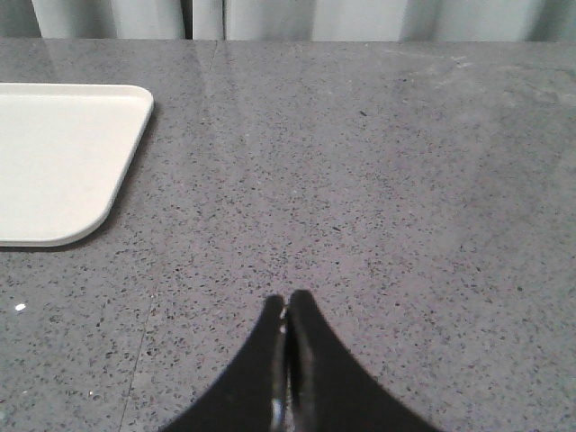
how far away is pixel (285, 302) from the camera in this shot
Measure in cm. Round it. Reply in plain English. Along the camera's viewing axis, pixel (285, 302) is 26 cm out.
Based on this photo, what's the distance between pixel (438, 279) and pixel (553, 273) (cm)? Round it. Reply in plain English. The distance from pixel (438, 279) to pixel (553, 273) is 8 cm.
How far away from the viewer does pixel (410, 301) sit (cm)? Round it. Reply in plain English. The z-distance from the camera to pixel (410, 301) is 28 cm.
Let me check the distance from pixel (410, 301) to pixel (346, 320). Measure in cm. Round it. Reply in plain English. The distance from pixel (410, 301) to pixel (346, 320) is 4 cm.
Would pixel (553, 273) be more than 20 cm from the camera in this shot? True or false? True.
